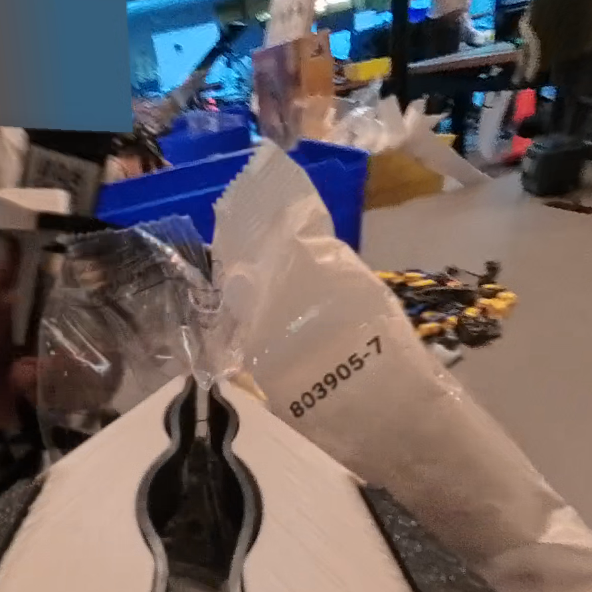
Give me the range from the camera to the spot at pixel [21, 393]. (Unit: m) roughly 0.269 m
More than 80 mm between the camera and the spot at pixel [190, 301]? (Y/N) Y
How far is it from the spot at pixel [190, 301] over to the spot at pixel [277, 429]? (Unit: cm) roughly 5.7 cm
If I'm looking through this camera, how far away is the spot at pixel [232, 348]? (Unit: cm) roughly 14.6 cm
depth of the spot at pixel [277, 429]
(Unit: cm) roughly 10.8 cm
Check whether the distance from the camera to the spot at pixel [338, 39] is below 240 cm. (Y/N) N
